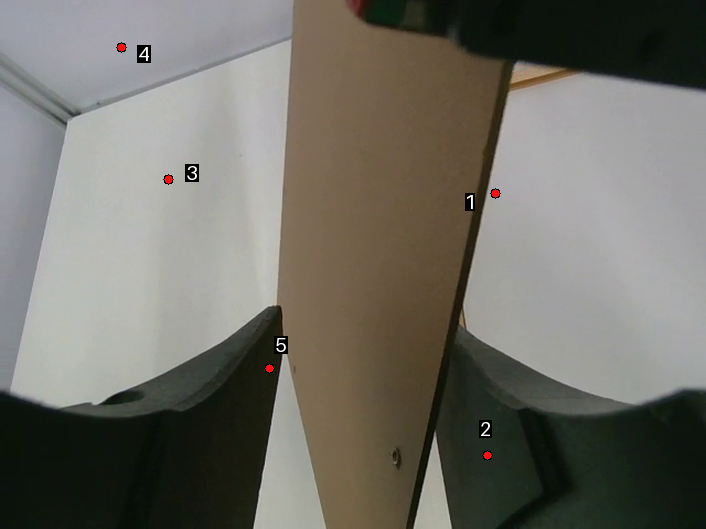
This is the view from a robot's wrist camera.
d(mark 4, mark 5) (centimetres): 68.7
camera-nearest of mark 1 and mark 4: mark 1
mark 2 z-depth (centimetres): 7.9
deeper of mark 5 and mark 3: mark 3
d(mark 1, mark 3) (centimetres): 43.5
